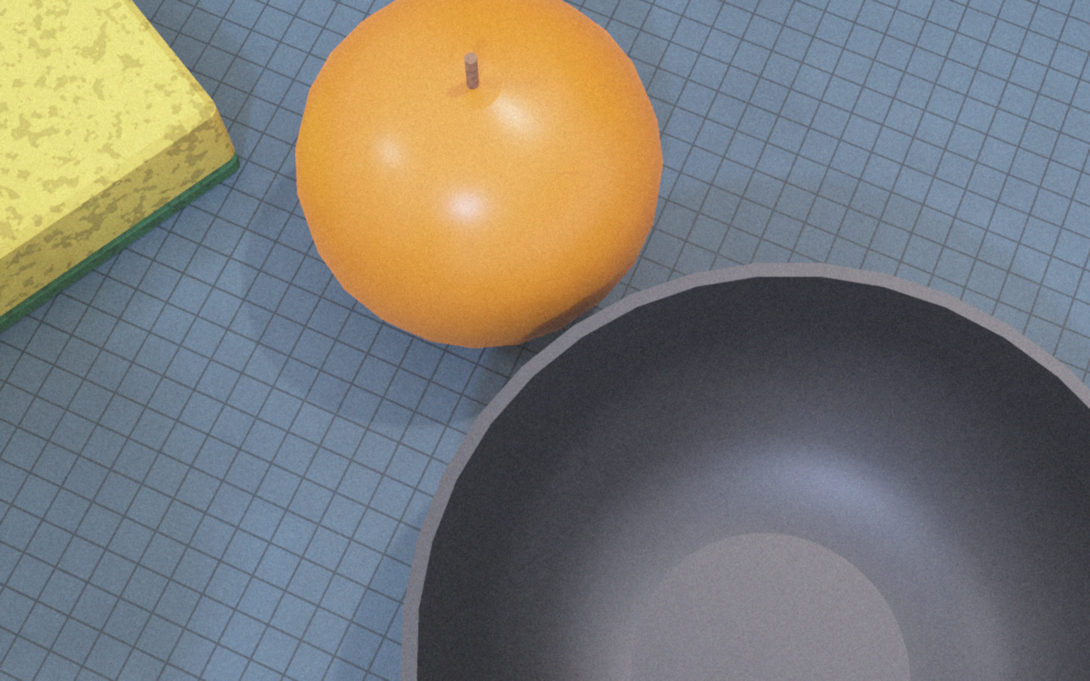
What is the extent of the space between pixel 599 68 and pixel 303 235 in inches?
3.87

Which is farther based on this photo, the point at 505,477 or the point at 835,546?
the point at 835,546

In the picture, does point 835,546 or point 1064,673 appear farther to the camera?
point 835,546

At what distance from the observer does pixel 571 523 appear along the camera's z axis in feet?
1.043

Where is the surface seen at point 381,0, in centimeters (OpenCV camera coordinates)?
(-4.3, -9.0, 37.8)

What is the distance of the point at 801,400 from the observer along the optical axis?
1.057 ft

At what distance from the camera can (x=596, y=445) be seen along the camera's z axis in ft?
1.036

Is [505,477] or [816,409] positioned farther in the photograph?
[816,409]

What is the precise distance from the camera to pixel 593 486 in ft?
1.047

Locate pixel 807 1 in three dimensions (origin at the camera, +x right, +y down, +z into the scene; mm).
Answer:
(70, -90, 379)

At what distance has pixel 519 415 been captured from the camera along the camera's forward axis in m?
0.293

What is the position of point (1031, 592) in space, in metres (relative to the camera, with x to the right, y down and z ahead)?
(0.106, 0.055, 0.310)

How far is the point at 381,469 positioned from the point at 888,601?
0.396 feet

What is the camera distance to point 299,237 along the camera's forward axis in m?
0.356

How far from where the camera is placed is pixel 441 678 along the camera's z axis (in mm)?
282

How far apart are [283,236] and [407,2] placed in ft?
0.259

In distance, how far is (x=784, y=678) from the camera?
318mm

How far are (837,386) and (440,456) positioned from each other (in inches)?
3.68

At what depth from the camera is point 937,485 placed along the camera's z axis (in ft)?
1.051

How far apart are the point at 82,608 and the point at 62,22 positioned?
0.137 meters

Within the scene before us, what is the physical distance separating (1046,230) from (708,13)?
103 millimetres
